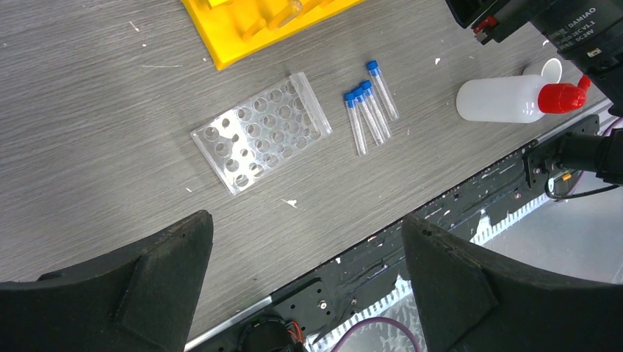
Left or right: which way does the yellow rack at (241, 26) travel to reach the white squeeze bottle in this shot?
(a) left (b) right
b
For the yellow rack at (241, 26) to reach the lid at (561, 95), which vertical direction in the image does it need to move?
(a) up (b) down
b
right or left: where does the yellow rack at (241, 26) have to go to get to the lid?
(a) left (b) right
b
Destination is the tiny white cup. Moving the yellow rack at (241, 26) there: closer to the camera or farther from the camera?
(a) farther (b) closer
a
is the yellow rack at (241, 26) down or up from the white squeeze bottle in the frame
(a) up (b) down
a
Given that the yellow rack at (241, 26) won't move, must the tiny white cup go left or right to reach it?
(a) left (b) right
a
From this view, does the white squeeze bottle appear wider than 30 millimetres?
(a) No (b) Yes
b
